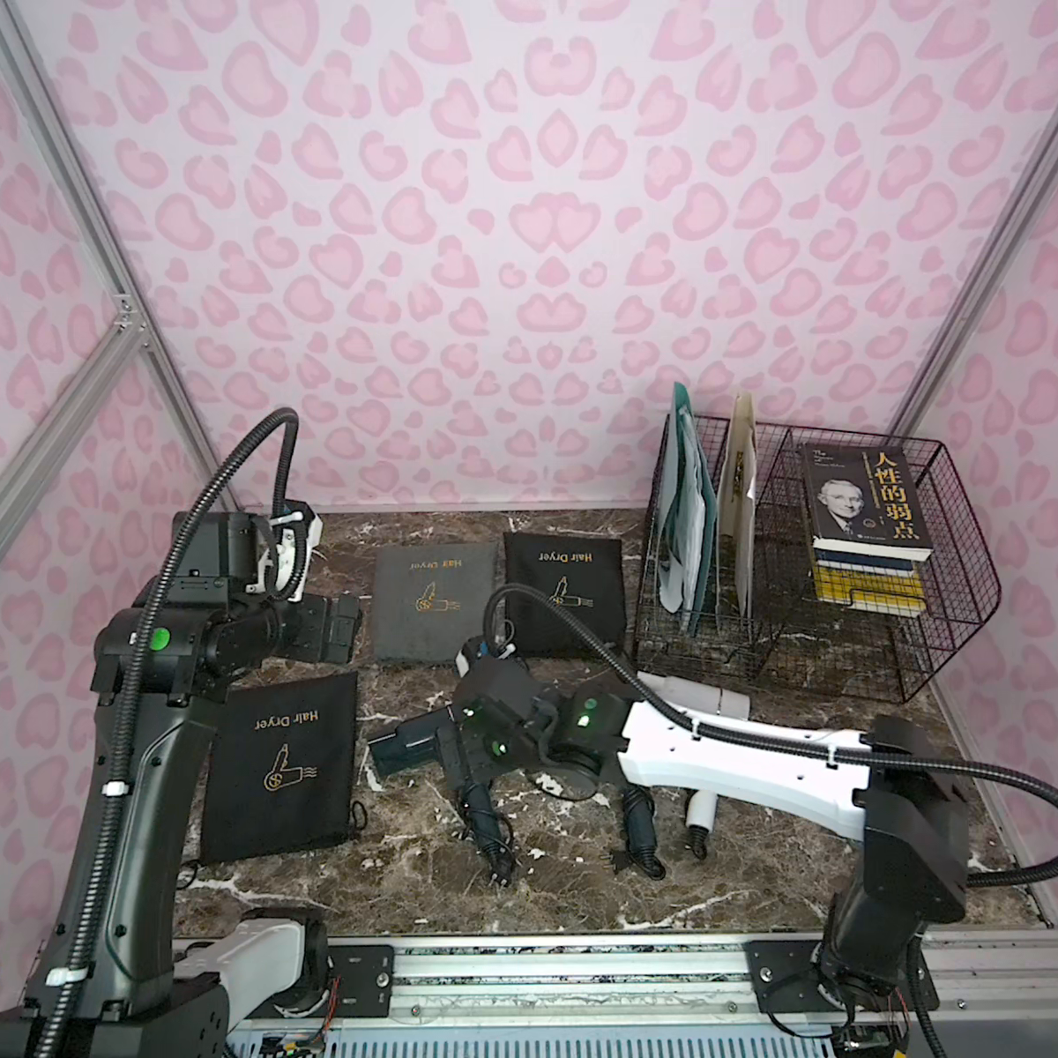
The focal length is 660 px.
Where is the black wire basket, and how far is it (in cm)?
(879, 535), 88.3 cm
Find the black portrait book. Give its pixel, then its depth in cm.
(864, 500), 93.2 cm
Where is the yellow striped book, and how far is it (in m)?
(835, 572), 0.990 m
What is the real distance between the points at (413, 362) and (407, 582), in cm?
35.9
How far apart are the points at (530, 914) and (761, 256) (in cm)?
92.6
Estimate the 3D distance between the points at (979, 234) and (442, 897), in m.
1.125
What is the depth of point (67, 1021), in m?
0.358
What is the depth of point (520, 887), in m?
0.819
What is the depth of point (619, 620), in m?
1.057
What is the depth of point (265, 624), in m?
0.557
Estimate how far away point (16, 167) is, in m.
0.749
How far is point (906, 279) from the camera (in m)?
0.944
